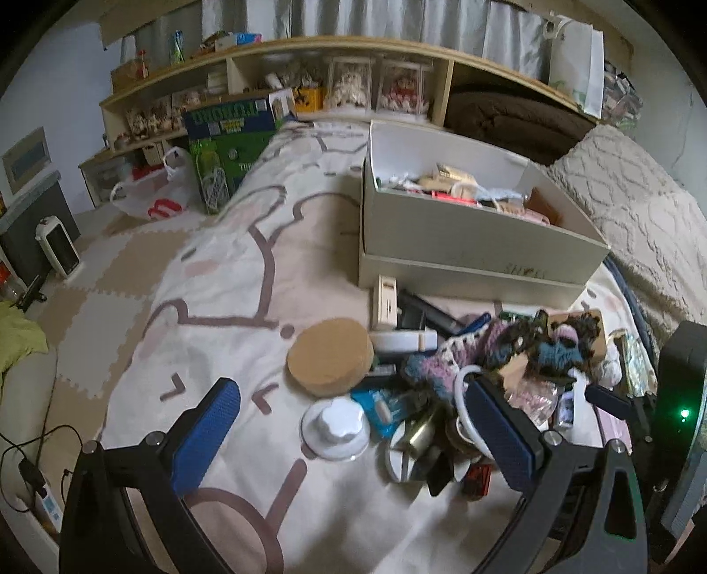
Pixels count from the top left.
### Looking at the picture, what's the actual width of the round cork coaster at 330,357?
65 millimetres.

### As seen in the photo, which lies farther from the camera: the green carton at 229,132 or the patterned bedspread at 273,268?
The green carton.

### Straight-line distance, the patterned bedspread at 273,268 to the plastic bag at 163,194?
721 millimetres.

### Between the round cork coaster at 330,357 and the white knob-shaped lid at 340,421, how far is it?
50 millimetres.

